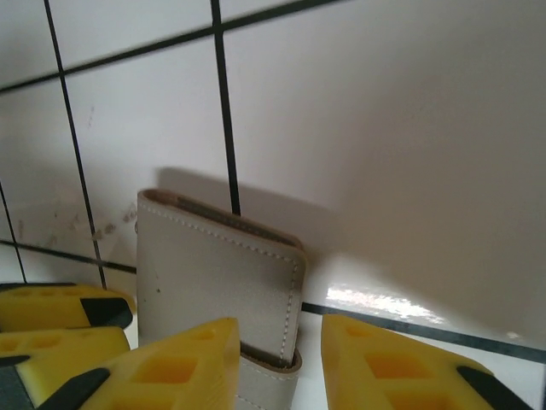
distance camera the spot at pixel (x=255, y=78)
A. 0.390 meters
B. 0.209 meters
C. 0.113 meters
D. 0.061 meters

C

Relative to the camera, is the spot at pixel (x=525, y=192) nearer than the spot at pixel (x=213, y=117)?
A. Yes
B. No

A

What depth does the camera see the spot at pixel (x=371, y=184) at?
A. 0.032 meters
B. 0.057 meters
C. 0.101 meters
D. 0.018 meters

C

